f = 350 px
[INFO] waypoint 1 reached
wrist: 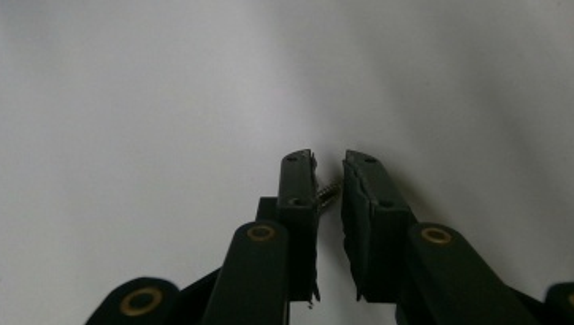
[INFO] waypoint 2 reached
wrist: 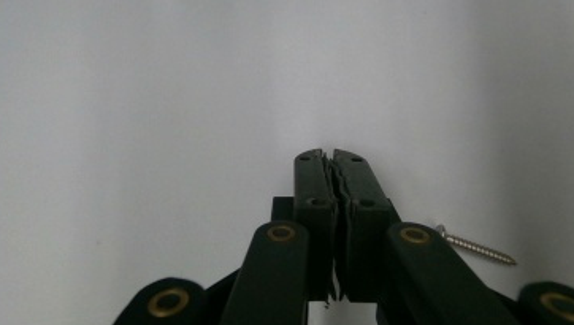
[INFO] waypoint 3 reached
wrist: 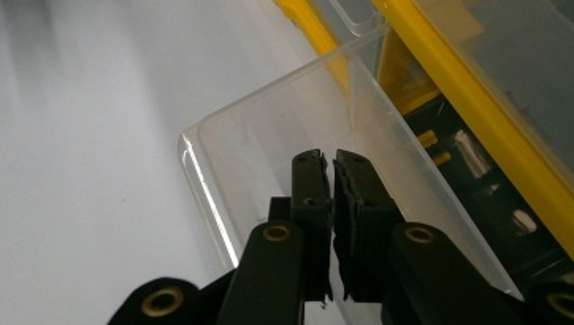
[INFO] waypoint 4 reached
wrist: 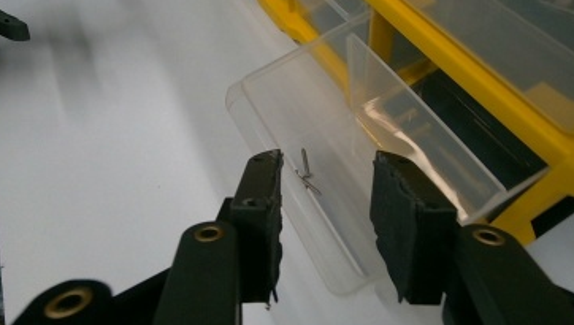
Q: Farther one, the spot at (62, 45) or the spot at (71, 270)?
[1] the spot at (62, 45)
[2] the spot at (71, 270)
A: 1
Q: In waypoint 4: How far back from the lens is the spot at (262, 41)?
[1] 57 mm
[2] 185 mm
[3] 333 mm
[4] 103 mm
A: 3
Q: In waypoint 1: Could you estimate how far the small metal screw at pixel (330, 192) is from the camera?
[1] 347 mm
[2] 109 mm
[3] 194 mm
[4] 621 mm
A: 2
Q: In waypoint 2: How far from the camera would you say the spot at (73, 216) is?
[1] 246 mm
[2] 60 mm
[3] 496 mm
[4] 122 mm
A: 4
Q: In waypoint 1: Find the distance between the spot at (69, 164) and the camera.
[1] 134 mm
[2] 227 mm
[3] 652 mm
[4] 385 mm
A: 1
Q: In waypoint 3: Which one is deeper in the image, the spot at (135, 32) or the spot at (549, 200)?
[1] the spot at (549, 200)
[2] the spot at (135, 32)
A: 2
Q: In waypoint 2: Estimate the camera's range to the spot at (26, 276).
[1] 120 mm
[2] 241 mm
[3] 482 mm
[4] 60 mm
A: 1
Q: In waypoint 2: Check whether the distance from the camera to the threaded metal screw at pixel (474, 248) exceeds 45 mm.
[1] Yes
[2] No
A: 1
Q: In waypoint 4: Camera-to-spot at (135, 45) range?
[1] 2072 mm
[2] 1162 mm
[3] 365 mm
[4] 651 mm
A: 3
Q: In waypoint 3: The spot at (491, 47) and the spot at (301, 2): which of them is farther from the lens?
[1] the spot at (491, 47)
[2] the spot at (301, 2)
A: 2
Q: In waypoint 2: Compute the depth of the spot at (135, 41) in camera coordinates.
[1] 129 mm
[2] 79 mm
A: 1
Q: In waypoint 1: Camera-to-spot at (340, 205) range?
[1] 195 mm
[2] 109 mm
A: 2
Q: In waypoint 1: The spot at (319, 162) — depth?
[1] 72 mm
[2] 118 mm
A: 2
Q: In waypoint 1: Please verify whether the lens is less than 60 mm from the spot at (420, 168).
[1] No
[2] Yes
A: 1
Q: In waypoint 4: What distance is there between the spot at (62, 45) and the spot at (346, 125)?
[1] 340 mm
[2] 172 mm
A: 1
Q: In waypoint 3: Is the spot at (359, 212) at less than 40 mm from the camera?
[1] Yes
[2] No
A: 2
